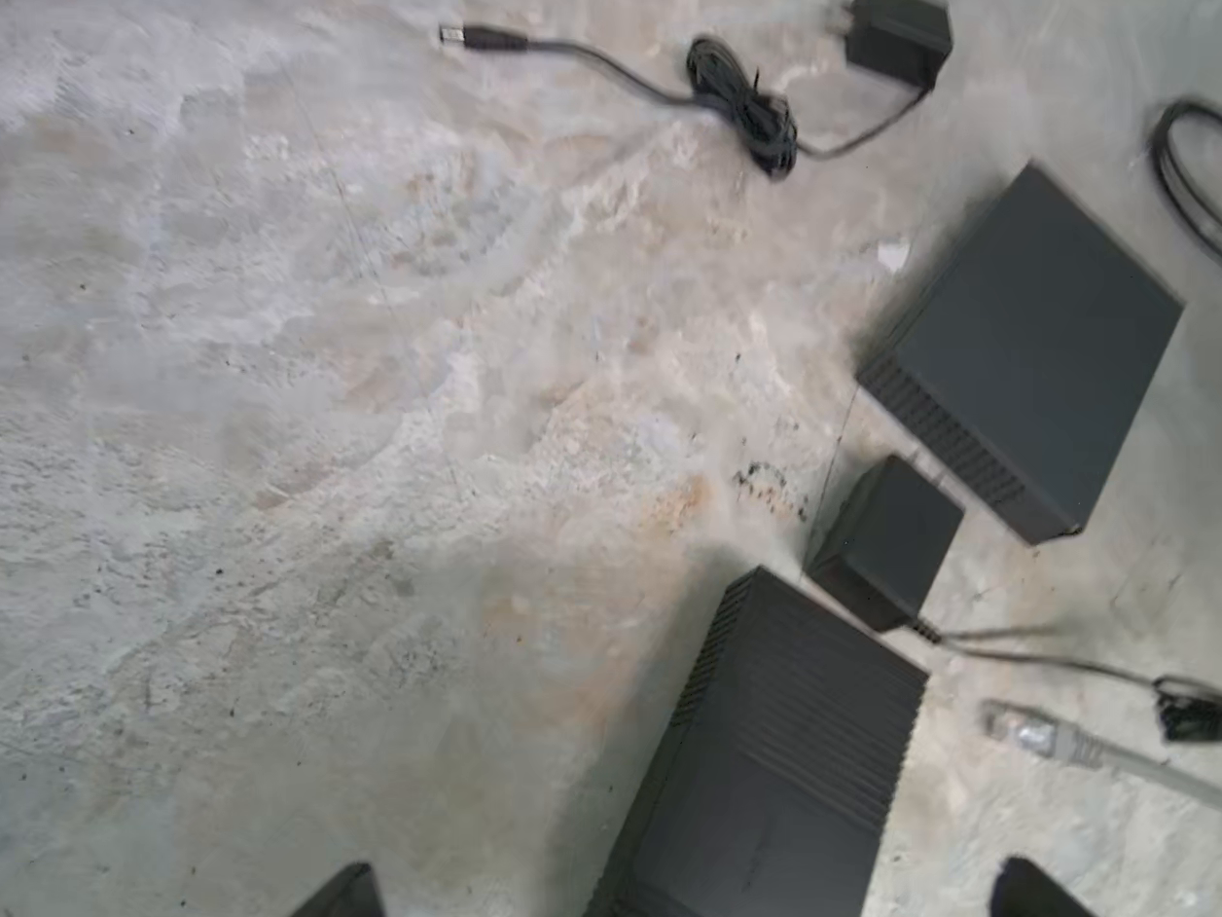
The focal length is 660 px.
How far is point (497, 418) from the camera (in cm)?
22.4
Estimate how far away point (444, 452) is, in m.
0.214
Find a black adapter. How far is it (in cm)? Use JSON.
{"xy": [897, 40], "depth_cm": 33.6}
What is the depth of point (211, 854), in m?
0.163
